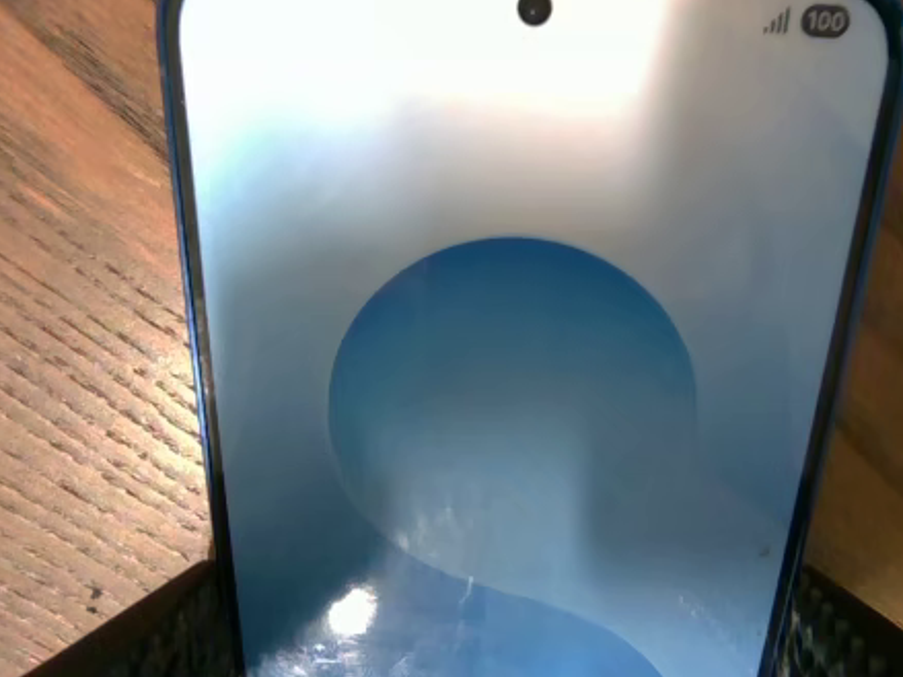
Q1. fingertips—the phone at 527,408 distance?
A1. Around 3.3 cm

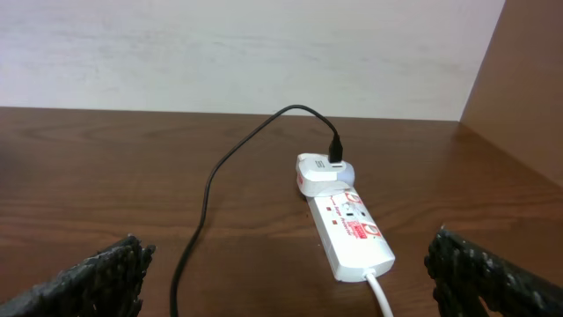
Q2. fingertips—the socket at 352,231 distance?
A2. Around 22.0 cm

